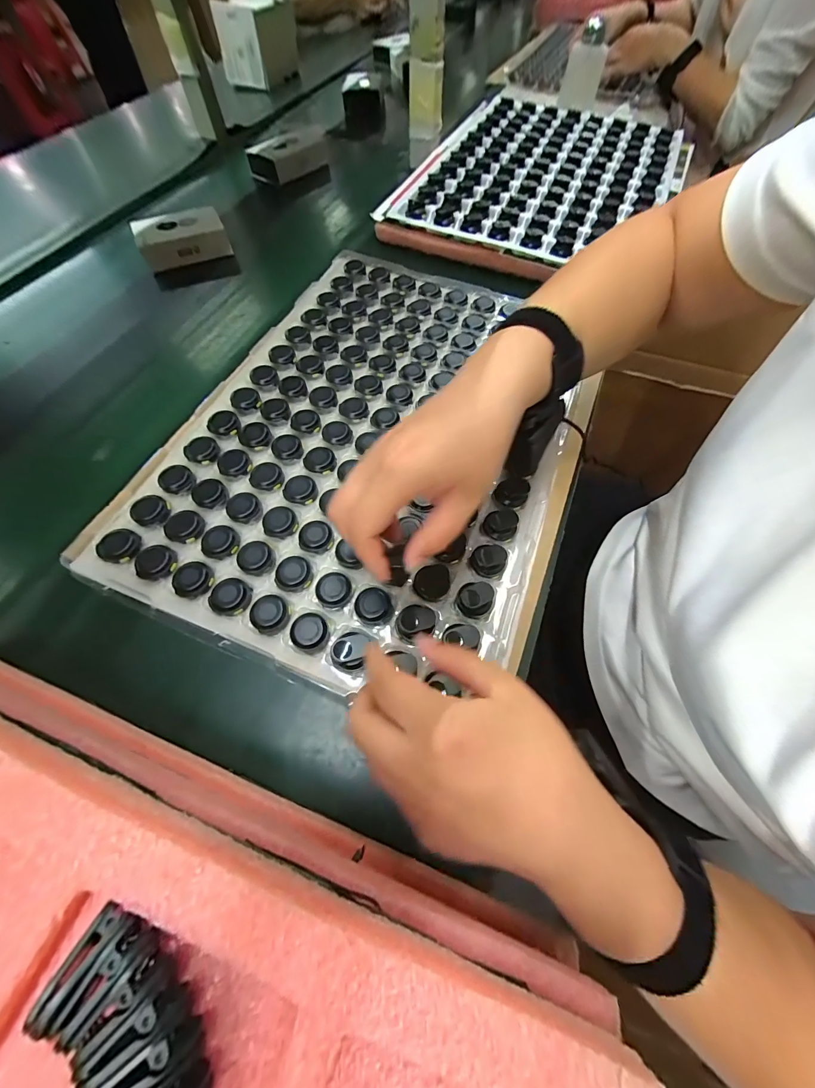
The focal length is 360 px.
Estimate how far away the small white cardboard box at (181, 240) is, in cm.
54.2
